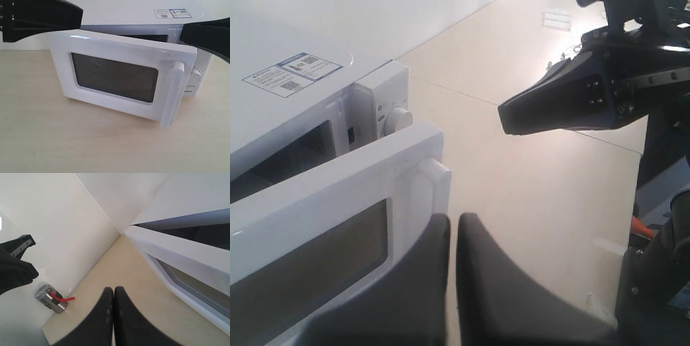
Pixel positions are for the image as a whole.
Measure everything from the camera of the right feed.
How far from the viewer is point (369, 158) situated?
1.051 ft

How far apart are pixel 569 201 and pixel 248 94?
1.739 feet

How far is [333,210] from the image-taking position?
1.013ft

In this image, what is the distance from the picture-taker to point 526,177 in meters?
0.697

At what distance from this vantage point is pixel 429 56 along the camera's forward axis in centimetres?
107.9

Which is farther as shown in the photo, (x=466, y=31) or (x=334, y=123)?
(x=466, y=31)

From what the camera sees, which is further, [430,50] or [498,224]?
[430,50]

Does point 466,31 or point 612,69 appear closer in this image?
point 612,69

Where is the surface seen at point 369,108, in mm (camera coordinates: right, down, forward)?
(-108, -58, 427)

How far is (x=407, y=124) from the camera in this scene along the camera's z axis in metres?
0.475

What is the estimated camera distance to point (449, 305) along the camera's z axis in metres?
0.062

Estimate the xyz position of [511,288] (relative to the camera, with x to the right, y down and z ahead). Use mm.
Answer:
(10, 26, 70)

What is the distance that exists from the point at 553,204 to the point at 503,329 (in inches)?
24.43

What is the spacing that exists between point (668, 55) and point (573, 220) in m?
0.438

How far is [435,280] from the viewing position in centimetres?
7.4

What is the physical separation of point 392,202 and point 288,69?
0.675ft

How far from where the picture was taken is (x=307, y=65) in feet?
1.411
